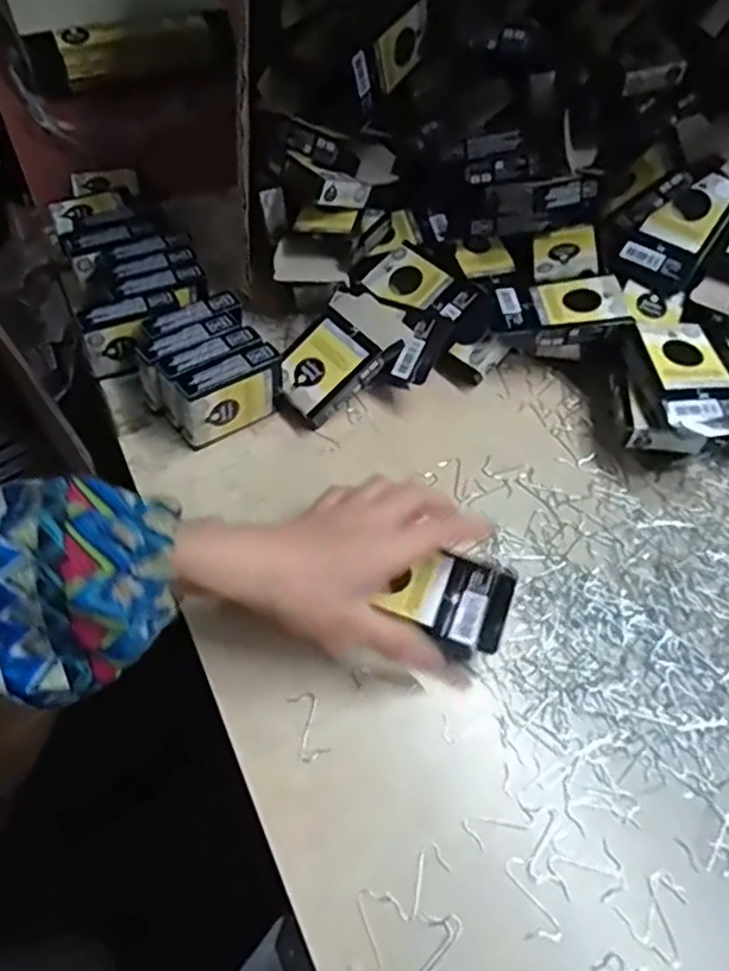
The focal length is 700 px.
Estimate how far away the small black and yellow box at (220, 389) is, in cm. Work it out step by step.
Opposite edges: (176, 421), (280, 373)
True size ~ 7.9 cm
Size in pixels = sqrt((280 - 176)**2 + (421 - 373)**2) = 115 px
Depth = focal length * true size / size in pixels = 700 * 7.9 / 115 = 48.1 cm
